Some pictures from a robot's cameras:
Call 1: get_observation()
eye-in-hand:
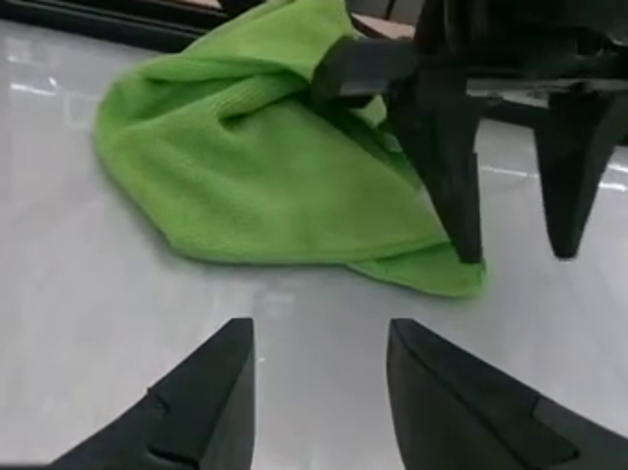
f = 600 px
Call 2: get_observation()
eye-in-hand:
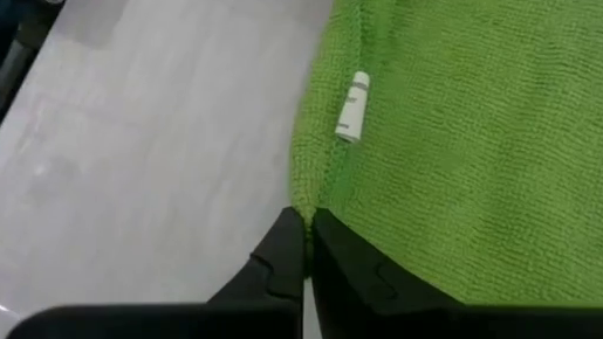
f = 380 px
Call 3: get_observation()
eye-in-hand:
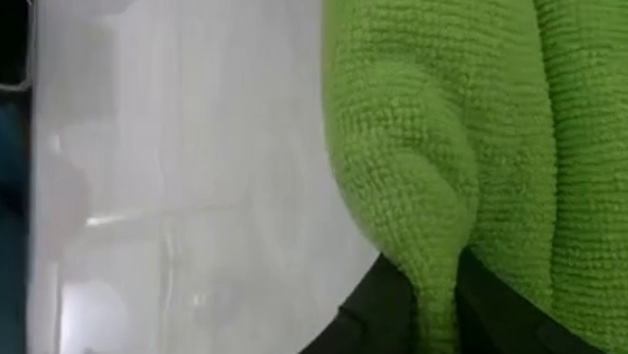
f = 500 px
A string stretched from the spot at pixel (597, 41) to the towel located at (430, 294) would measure 7.3 centimetres.
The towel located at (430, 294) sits 8.4 centimetres from the camera.
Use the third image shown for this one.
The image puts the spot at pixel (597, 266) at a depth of 10.3 centimetres.
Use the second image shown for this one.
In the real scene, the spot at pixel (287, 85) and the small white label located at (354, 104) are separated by 3.7 centimetres, point to point.
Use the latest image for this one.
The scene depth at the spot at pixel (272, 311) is 15.8 centimetres.
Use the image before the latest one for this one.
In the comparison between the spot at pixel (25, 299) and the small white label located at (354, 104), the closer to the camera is the small white label located at (354, 104).
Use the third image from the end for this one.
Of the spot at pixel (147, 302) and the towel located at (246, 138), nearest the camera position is the spot at pixel (147, 302).
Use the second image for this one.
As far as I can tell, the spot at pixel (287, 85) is 15.4 centimetres from the camera.
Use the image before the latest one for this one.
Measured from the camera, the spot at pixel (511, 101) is 12.9 centimetres away.
